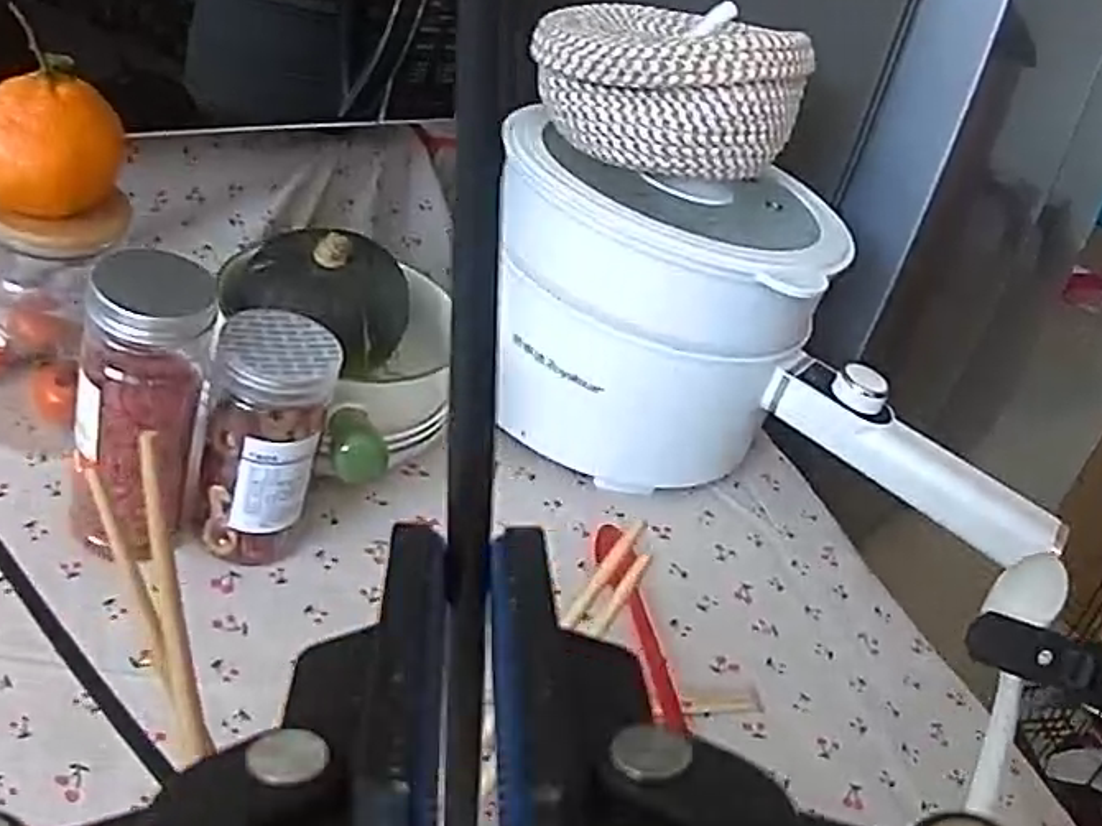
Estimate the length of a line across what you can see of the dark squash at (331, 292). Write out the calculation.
Real size ~ 10.0 cm
Edges: (248, 250), (405, 330)
Apparent size = sqrt((405 - 248)**2 + (330 - 250)**2) = 176 px
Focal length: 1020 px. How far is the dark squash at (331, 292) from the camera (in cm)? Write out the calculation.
Depth = focal length * real size / apparent size = 1020 * 10.0 / 176 = 58.0 cm
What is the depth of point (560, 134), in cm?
63.3
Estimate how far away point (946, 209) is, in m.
0.721
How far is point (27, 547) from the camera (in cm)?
45.2
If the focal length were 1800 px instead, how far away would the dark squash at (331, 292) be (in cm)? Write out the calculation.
Depth = focal length * real size / apparent size = 1800 * 10.0 / 176 = 102.3 cm
